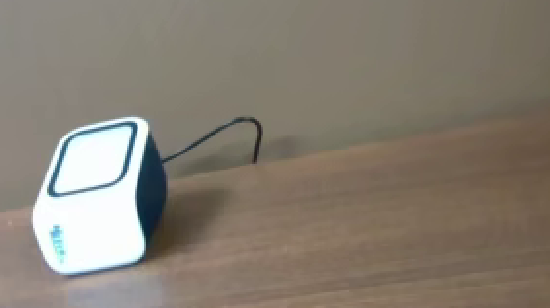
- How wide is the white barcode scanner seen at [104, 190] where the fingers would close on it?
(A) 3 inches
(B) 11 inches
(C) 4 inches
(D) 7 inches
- C
